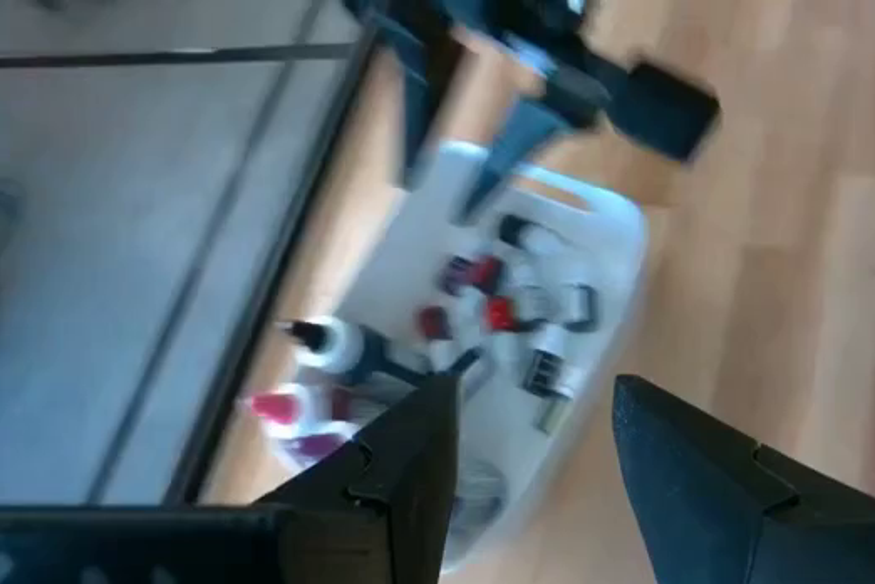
Query: Tell me the sideways distance I'd have to cover to line up with the tray at column 458, row 319. Answer in m. Reply in plain English.
Result: With respect to the gripper tips, the lateral displacement of the tray at column 458, row 319 is 0.036 m to the left.
Query: At what distance from the camera does the tray at column 458, row 319 appear in m? Reply in plain English.
Result: From the look of it, the tray at column 458, row 319 is 0.357 m from the camera.
